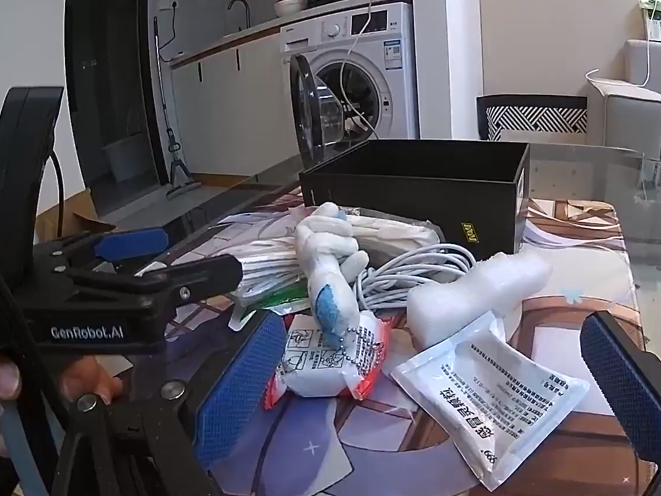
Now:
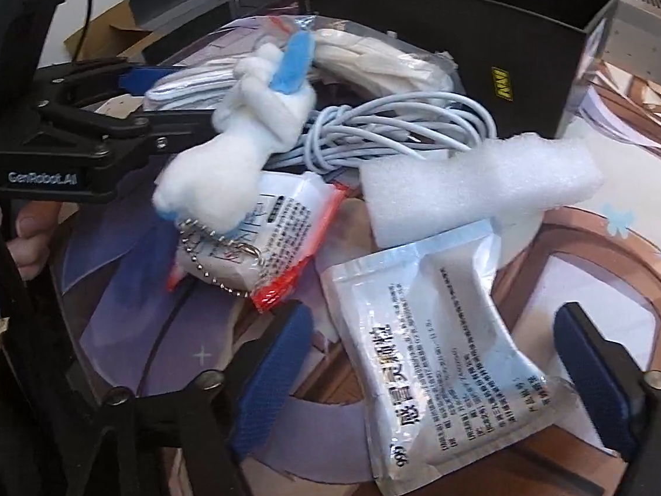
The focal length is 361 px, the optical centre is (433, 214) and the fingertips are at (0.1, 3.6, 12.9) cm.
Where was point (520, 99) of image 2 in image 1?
[484, 240]
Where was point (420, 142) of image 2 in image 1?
[433, 277]
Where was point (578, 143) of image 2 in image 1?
[530, 252]
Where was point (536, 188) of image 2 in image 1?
[514, 282]
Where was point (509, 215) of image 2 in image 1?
[501, 307]
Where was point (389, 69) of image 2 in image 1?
[401, 235]
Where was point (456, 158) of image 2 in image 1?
[460, 279]
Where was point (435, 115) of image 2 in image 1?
[436, 259]
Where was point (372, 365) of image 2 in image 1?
[449, 410]
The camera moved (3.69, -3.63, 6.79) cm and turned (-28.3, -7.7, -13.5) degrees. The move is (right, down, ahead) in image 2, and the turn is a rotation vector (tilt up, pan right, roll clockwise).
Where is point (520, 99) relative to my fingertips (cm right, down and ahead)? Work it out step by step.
Same point in image 1: (484, 240)
Lens distortion: too large to triangulate
Estimated depth: about 15.9 cm
Right of the camera: about 4.1 cm
Down from the camera: about -5.4 cm
From the fingertips = (right, down, depth) - fingertips = (4.1, -5.4, 15.9) - (0.1, 3.6, 12.9) = (4.0, -9.0, 3.0) cm
Between the fingers? no
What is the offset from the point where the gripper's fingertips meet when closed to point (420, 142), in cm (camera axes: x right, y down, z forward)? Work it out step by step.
Same point in image 1: (433, 277)
Lens distortion: small
Corrected for the turn = (433, 277) rotated by (28.3, 7.7, 13.5) degrees = (490, 99)
Shift in x = 490 - 420 = 70 px
Pixels from centre = 490 - 433 = 57 px
Depth = (focal length * move right - pixels from centre * move ahead) / shift = (361 * 3.69 - 57 * 6.79) / 70 = (1332.09 - 387.03) / 70 = 945.06 / 70 = 13.5 cm
Right of the camera = (x - centre x) * depth / focal length = (420 - 433) * 13.5 / 361 = -0.5 cm
Down from the camera = (y - centre y) * depth / focal length = (142 - 214) * 13.5 / 361 = -2.7 cm
From the fingertips = (right, down, depth) - fingertips = (-0.5, -2.7, 13.5) - (0.1, 3.6, 12.9) = (-0.6, -6.3, 0.6) cm
Between the fingers? no
